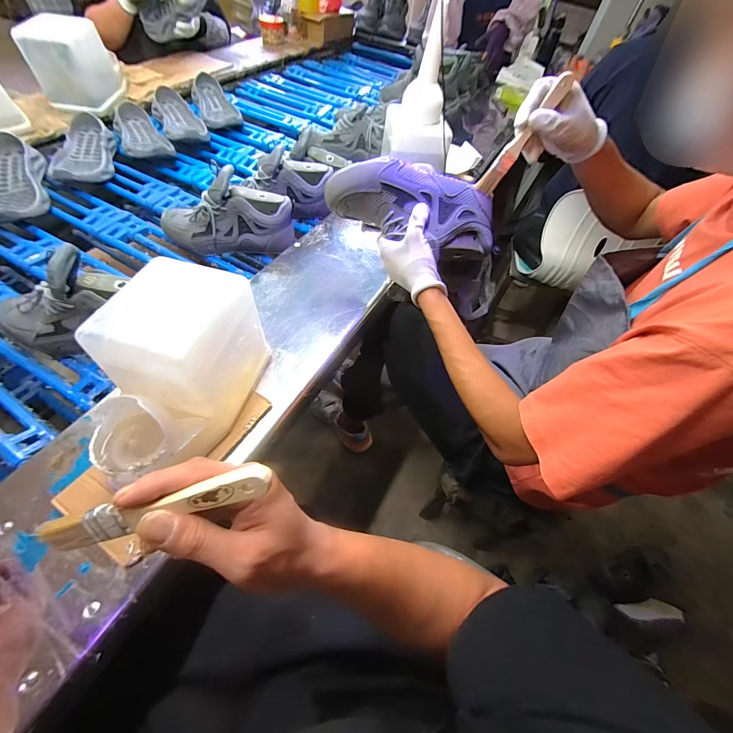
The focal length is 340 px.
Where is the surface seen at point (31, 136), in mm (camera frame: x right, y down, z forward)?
(-826, -567, 830)

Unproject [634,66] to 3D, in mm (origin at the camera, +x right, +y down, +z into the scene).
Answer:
(675, -755, 849)

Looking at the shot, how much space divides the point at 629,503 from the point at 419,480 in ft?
2.522

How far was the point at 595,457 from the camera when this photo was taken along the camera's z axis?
0.333 m

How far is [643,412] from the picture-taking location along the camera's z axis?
0.307 meters

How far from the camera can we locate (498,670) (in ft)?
0.885

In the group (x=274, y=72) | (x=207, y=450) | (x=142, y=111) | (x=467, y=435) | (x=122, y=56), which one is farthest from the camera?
(x=274, y=72)

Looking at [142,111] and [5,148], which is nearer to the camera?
[5,148]

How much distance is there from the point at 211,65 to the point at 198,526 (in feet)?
5.197

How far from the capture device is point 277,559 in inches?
9.40

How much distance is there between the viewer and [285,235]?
69.3 centimetres

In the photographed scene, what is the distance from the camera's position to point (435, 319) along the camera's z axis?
488 millimetres

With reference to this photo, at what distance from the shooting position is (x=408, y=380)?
720mm

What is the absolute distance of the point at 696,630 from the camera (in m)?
0.906

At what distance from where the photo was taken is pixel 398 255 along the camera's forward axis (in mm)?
508

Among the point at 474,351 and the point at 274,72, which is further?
the point at 274,72

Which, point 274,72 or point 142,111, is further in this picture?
point 274,72

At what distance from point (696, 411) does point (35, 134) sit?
1380mm

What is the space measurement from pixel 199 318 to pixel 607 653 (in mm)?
469

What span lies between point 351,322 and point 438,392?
0.223 meters

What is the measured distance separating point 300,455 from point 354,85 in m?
1.471

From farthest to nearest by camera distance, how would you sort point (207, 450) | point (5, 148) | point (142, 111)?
point (142, 111)
point (5, 148)
point (207, 450)

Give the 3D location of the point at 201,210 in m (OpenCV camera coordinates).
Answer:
(-0.326, -0.308, 0.666)
